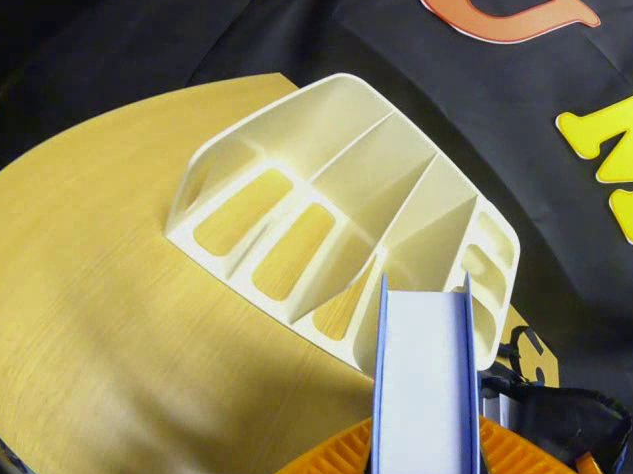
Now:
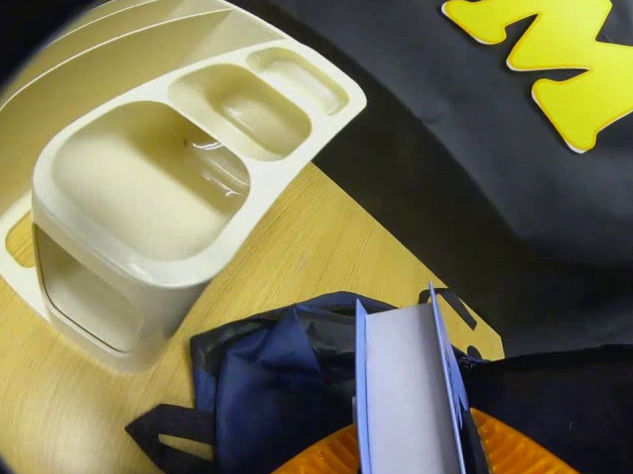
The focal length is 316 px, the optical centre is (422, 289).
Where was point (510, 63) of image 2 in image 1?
[598, 176]
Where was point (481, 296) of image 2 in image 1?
[549, 332]
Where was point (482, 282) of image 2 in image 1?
[554, 324]
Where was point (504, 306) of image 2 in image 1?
[565, 341]
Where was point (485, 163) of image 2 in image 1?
[569, 250]
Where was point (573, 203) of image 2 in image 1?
[625, 279]
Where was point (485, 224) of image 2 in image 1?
[563, 289]
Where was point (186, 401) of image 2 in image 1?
hidden
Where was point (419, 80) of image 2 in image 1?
[533, 189]
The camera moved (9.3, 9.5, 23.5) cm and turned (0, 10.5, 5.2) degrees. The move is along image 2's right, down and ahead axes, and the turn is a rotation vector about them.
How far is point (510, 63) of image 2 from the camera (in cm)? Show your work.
Same point in image 1: (598, 176)
Lens distortion: too large to triangulate
Depth by eye: about 32.8 cm
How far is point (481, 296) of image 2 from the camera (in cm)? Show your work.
Same point in image 1: (549, 332)
Lens distortion: too large to triangulate
Depth by eye: about 61.9 cm
